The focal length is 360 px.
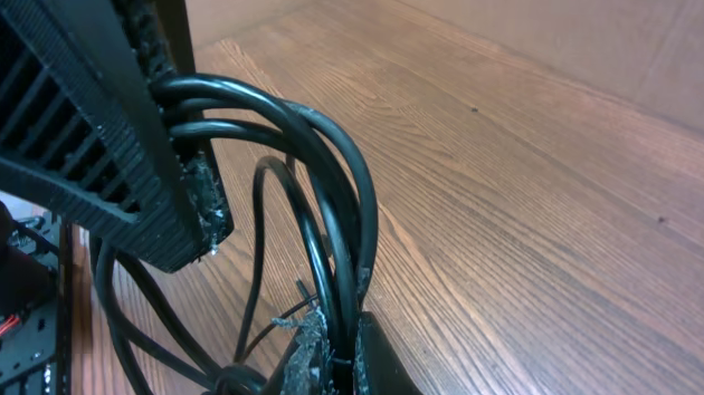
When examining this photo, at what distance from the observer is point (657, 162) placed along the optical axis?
16.43 inches

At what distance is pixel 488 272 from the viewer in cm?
35.9

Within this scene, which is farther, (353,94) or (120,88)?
(353,94)

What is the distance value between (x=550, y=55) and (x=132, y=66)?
2.110 ft

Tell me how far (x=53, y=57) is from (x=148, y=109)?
17 millimetres

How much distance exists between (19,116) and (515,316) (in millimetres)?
356

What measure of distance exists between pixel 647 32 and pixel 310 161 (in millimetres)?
550

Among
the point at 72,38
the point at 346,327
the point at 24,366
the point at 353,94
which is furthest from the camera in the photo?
the point at 353,94

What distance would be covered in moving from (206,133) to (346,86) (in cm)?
57.3

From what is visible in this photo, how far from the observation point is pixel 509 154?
0.461m

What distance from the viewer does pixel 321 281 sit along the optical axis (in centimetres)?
8.9

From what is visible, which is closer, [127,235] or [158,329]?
[127,235]

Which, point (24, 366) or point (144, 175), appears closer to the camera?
point (144, 175)

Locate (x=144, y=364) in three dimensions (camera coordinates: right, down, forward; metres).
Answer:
(-0.202, 0.163, 0.351)

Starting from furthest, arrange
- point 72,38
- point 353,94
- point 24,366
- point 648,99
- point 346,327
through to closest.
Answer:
point 353,94
point 648,99
point 24,366
point 346,327
point 72,38

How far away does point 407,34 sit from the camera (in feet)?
2.379

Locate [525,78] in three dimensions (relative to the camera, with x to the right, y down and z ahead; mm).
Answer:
(271, -186, 563)

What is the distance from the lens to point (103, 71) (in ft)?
0.222

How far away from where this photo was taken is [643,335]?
11.84 inches

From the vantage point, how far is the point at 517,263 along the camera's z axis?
1.183 feet

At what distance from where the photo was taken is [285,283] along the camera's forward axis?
0.387 meters

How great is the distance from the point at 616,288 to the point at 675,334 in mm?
50

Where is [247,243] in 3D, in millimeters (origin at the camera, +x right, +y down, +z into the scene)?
(-124, 55, 430)
